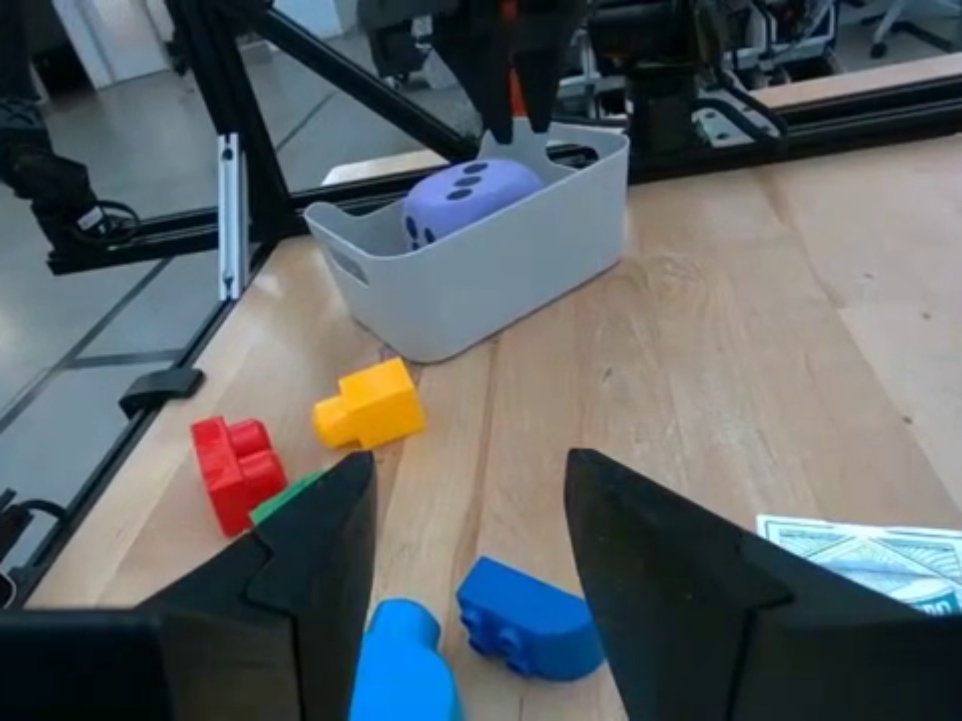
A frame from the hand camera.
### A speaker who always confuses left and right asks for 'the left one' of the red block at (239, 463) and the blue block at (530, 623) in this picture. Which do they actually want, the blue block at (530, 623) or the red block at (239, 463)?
the blue block

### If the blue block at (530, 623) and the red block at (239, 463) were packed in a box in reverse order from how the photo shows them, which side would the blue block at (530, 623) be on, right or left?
left

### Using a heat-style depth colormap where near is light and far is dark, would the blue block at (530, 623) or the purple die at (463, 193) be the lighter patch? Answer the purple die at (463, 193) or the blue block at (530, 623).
the blue block

